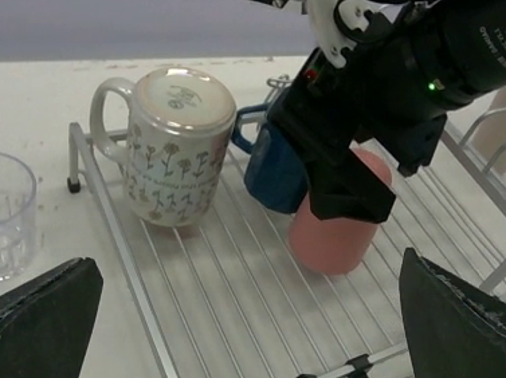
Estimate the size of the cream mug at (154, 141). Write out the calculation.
True size: about 13.4 cm
Opposite edges: (136, 213), (174, 67)
Size in the image = sqrt((174 - 136)^2 + (213 - 67)^2) = 151 px
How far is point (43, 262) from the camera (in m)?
0.480
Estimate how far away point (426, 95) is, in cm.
28.3
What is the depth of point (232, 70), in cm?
74.6
